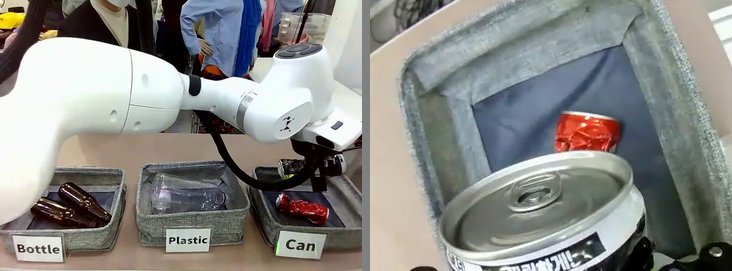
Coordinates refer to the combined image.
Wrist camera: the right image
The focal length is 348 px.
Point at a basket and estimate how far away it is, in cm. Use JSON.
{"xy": [435, 116], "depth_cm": 30.6}
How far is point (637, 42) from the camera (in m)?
0.295
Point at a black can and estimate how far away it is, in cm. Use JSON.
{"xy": [544, 270], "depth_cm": 9.2}
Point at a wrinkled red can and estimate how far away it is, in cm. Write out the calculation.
Location: (587, 131)
Opposite edges: (556, 131), (622, 131)
Size in the image = 622 − 556 = 66 px
Physical size ≈ 5.3 cm
Distance from the camera = focal length × physical size ÷ size in the image = 348 × 5.3 ÷ 66 = 27.9 cm
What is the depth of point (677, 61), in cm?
22.0
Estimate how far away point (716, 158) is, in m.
0.213
